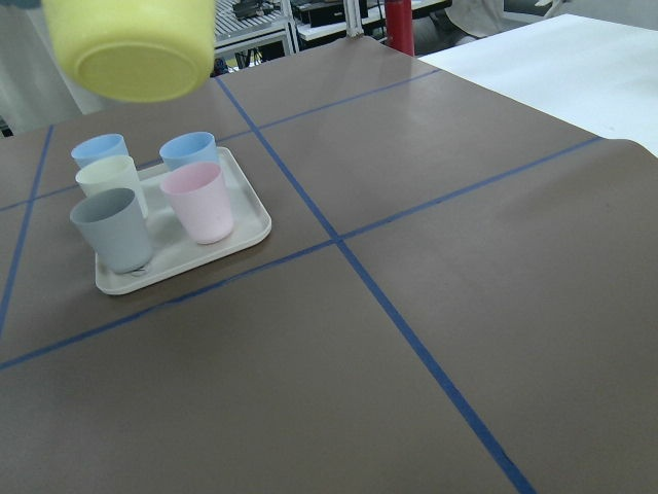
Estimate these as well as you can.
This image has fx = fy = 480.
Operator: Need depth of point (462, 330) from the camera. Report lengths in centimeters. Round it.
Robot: Its depth is about 43 cm.
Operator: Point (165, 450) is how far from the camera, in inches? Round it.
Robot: Approximately 15 in.
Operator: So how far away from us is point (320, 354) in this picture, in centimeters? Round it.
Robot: It's roughly 43 cm from the lens.
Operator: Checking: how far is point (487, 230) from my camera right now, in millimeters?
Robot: Point (487, 230) sits about 535 mm away.
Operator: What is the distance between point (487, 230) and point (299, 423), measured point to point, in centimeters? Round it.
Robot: My estimate is 30 cm.
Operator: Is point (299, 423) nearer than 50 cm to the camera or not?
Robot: Yes
